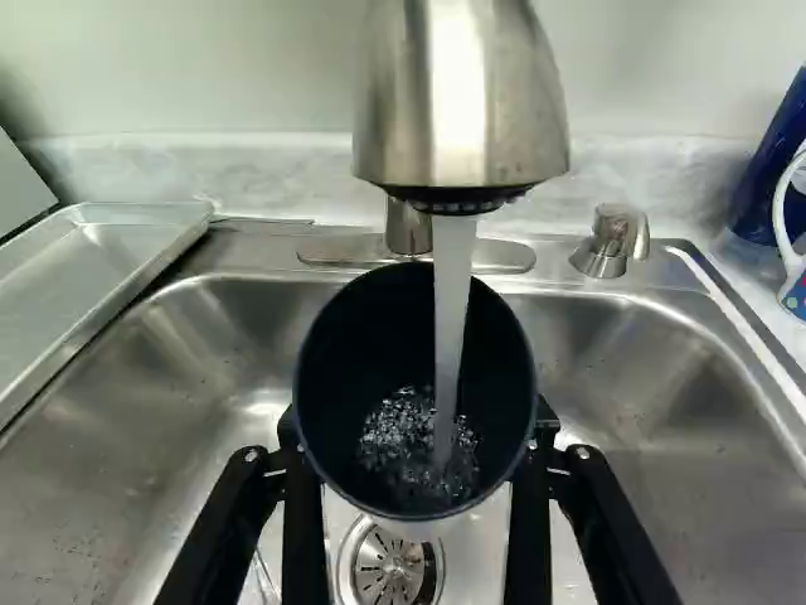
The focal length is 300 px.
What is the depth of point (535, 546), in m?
0.09
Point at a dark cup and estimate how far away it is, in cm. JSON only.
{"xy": [330, 378], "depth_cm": 13.4}
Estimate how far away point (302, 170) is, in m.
0.36
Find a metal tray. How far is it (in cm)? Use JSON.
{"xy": [95, 271], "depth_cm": 33.2}
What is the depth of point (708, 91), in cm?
28.7
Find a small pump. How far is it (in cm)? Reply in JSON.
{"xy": [613, 240], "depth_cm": 27.6}
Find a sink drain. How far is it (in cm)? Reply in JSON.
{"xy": [384, 567], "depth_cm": 31.5}
